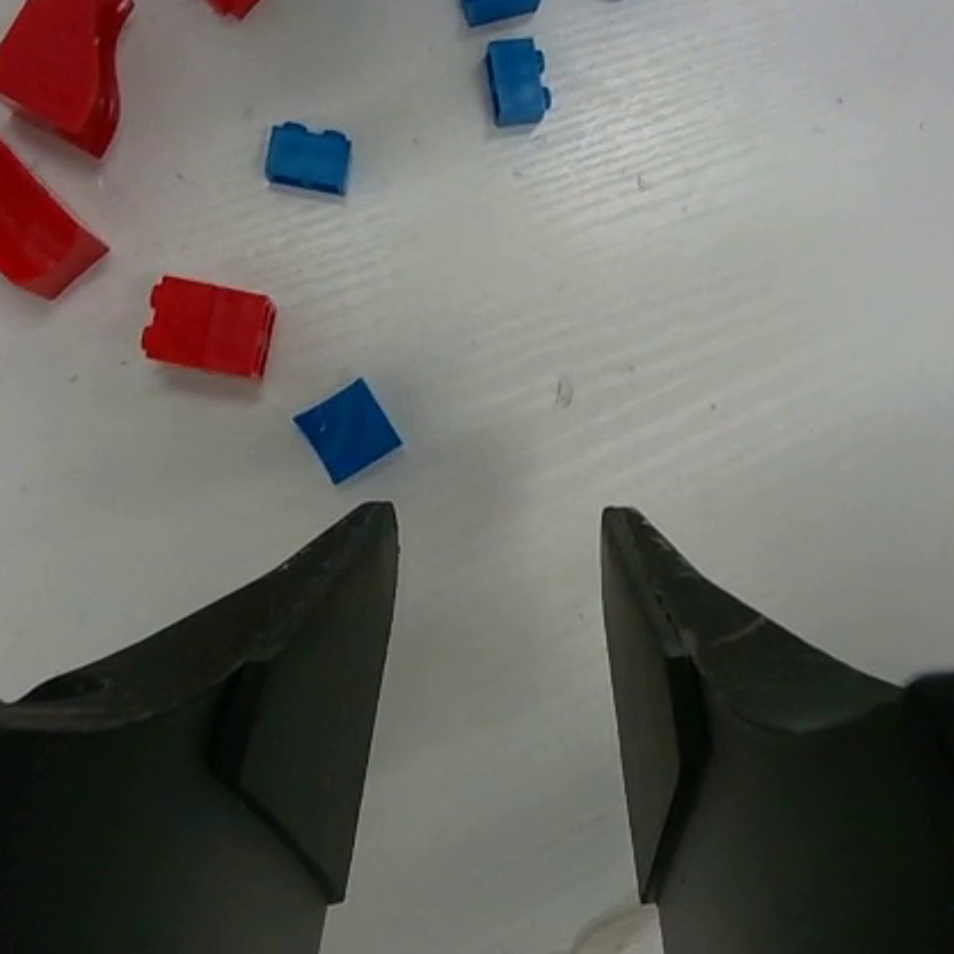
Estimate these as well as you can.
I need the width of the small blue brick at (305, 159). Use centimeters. 1.2
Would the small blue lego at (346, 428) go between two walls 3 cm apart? yes
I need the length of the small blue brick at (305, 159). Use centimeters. 1.6
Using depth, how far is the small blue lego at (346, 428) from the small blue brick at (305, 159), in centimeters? 5.5
